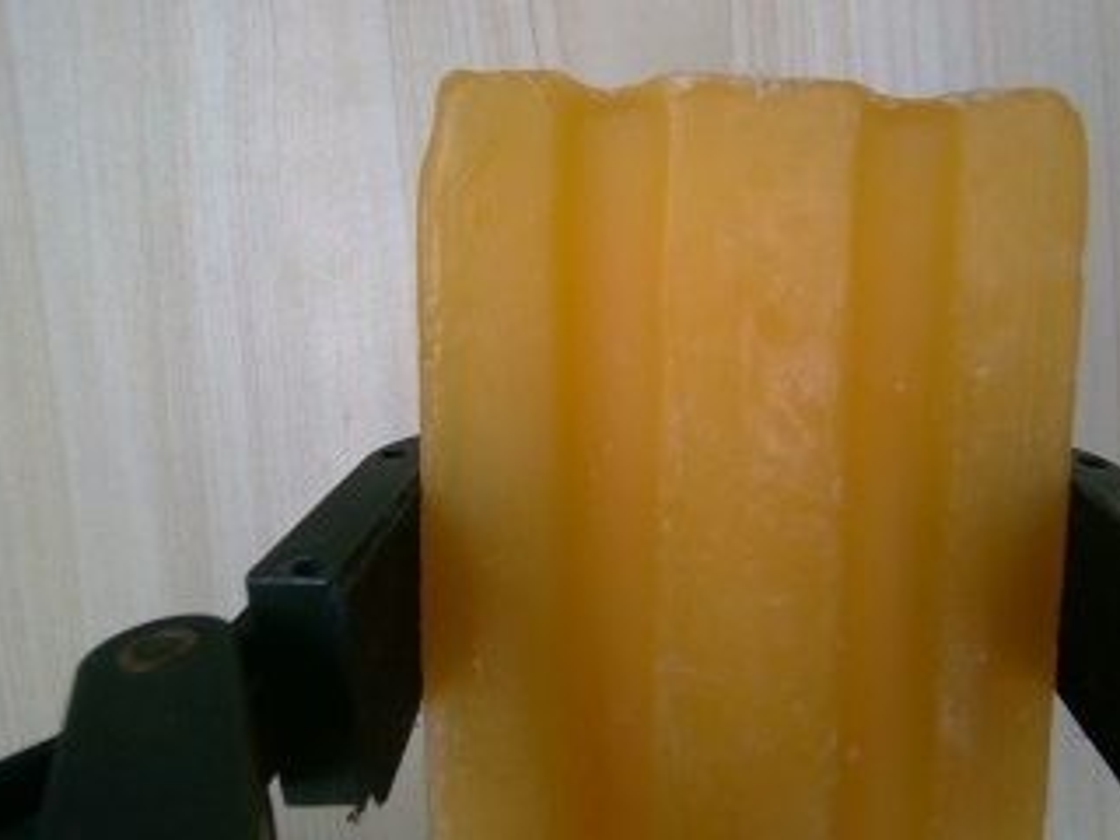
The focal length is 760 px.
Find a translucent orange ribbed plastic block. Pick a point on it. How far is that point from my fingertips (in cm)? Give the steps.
Where the fingertips would meet: at (712, 478), depth ≈ 11.2 cm
Translucent orange ribbed plastic block: at (750, 456), depth ≈ 7.4 cm
Forward = object depth - fingertip depth = 7.4 - 11.2 = -3.8 cm
Right of the fingertips ≈ 0.1 cm
Down from the fingertips ≈ -0.5 cm
Straight-line distance = √(forward² + right² + down²) = √((-3.8)² + 0.1² + (-0.5)²) = 3.8 cm
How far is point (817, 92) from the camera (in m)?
0.07
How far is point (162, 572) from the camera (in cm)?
16.9
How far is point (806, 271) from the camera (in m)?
0.07
